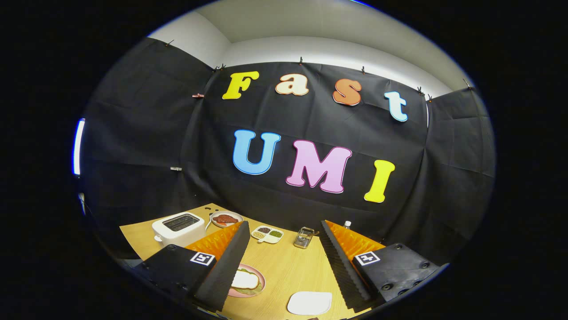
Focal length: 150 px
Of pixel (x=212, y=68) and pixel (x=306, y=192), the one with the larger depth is pixel (x=212, y=68).
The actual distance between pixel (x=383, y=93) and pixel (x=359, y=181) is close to 75.4 cm.
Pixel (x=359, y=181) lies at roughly 79.0 cm from the camera.
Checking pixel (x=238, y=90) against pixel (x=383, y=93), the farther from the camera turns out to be pixel (x=238, y=90).
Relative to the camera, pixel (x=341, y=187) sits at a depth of 80.9 cm.
